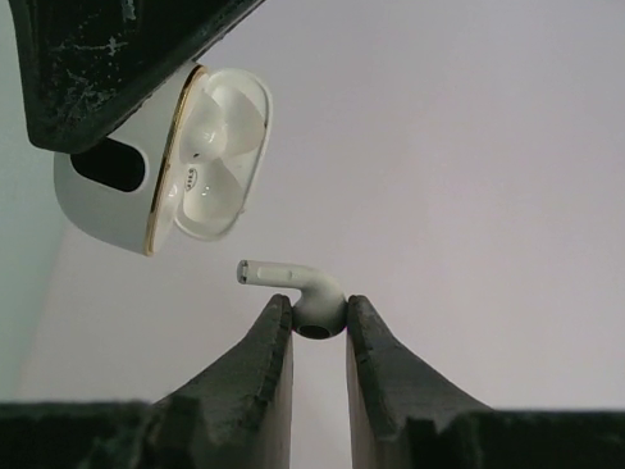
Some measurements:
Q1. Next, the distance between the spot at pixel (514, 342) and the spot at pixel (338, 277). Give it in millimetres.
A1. The distance is about 273 millimetres.

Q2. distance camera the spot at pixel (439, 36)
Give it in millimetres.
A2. Looks like 818 millimetres.

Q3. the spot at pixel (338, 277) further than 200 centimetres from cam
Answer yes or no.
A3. No.

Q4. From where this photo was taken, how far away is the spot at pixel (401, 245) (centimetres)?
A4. The spot at pixel (401, 245) sits about 78.0 centimetres away.

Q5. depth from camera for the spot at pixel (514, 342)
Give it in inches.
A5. Around 31.1 inches.

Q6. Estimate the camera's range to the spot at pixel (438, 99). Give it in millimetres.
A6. It's roughly 807 millimetres from the lens.

